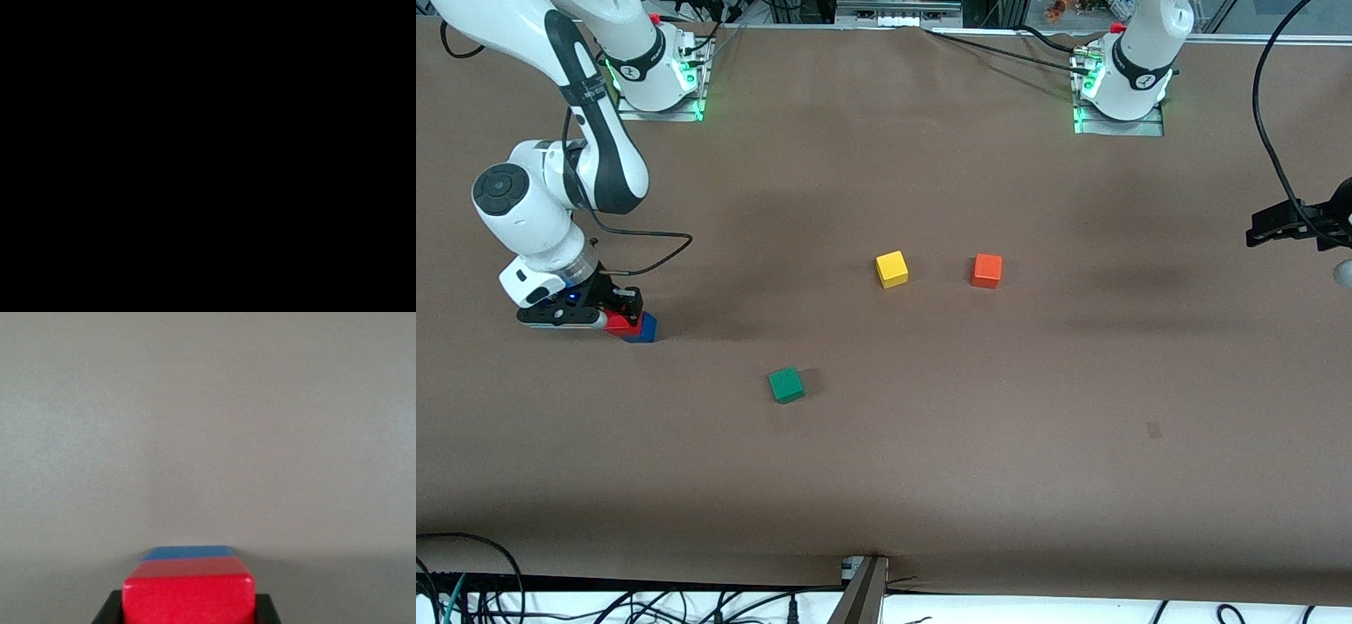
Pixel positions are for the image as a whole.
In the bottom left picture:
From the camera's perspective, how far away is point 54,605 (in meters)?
0.23

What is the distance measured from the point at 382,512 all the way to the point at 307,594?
0.07 meters

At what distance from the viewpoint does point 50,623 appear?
231mm

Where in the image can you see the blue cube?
[189, 553]

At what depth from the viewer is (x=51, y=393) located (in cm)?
24.2

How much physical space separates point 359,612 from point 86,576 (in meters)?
0.17

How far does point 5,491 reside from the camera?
0.781 ft

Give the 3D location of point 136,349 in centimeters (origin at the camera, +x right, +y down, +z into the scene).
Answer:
(-4.6, -7.7, 24.3)

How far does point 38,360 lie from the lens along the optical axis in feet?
0.80

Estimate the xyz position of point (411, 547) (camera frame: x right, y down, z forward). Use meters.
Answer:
(0.130, 0.051, 0.230)

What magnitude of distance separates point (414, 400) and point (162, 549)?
0.19 meters

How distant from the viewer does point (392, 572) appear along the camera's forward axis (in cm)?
22.9

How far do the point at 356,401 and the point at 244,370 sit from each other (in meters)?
0.07

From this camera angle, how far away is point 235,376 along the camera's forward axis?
0.24 meters

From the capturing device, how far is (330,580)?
0.23m
